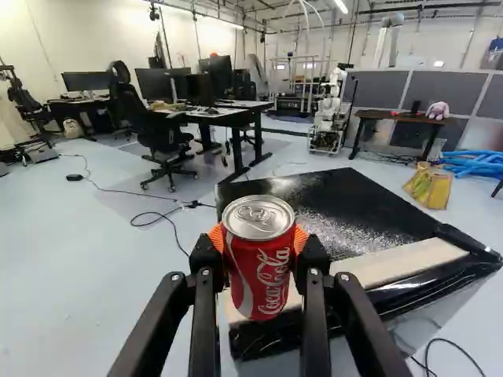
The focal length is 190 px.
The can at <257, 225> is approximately 4.7 centimeters in width.
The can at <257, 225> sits 12.9 centimeters from the camera.
